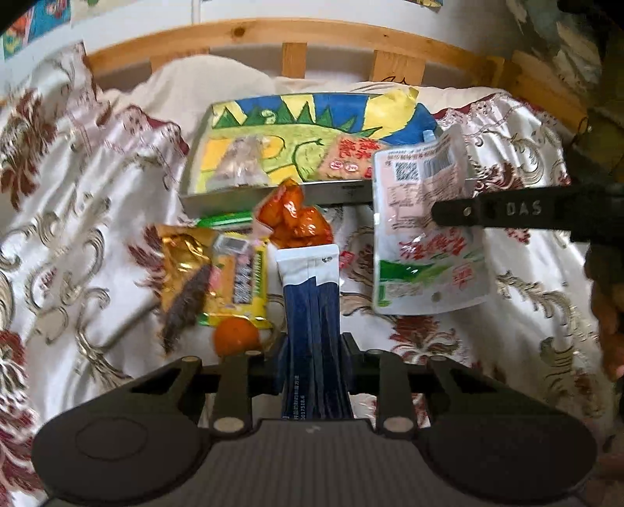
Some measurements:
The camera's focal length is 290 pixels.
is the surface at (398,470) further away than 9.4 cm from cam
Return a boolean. False
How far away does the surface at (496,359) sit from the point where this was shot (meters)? Approximately 0.203 m
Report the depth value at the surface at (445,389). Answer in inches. Approximately 2.9 in
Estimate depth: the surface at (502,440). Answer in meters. Approximately 0.046 m
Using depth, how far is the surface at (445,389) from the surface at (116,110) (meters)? Approximately 0.539 m
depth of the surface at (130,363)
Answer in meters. Approximately 0.175 m
